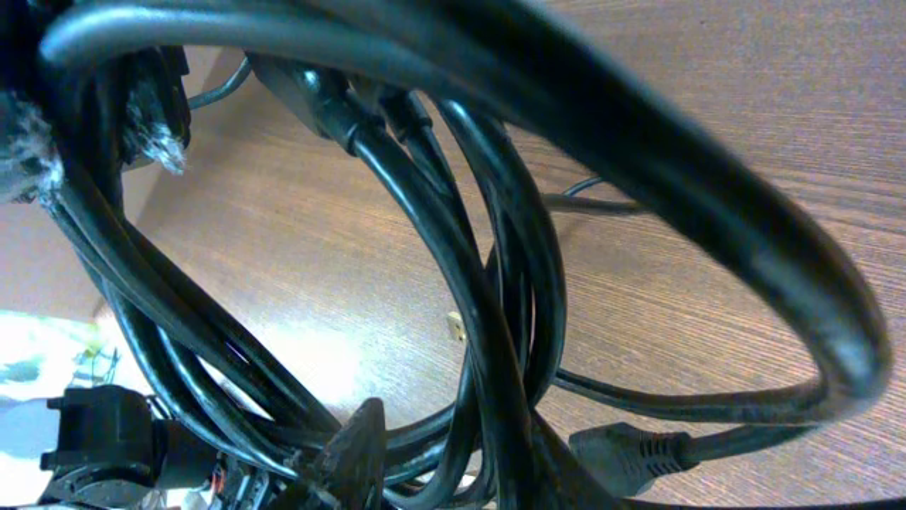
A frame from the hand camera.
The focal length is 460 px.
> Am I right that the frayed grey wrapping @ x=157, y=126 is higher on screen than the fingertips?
Yes.
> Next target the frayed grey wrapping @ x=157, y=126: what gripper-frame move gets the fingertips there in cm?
It's 5 cm left, 6 cm up and 0 cm forward.
